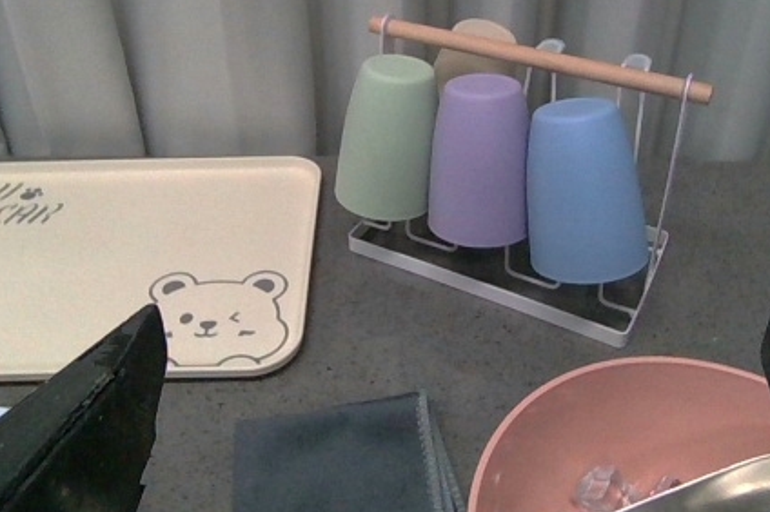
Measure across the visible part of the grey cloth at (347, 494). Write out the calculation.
True size ≈ 12.2 cm
Endpoints: (235, 500), (456, 489)
Apparent size = sqrt((456 - 235)^2 + (500 - 489)^2) = 221 px
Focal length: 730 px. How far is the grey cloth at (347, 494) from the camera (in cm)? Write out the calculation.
Distance from the camera = focal length * true size / apparent size = 730 * 12.2 / 221 = 40.3 cm
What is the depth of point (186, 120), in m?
0.73
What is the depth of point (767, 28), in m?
0.67
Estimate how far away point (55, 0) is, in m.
0.65
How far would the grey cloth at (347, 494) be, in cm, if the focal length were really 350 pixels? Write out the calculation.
Distance from the camera = focal length * true size / apparent size = 350 * 12.2 / 221 = 19.3 cm
